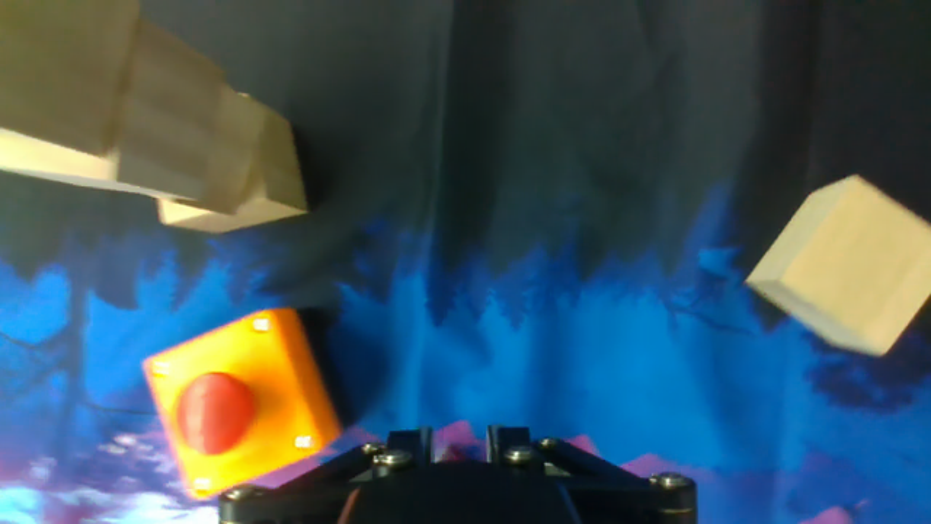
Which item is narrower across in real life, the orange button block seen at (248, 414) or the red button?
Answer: The red button.
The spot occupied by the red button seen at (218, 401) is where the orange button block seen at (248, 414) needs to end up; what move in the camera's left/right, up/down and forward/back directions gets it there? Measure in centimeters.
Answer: Left: 1.3 cm / up: 0.7 cm / back: 0.2 cm.
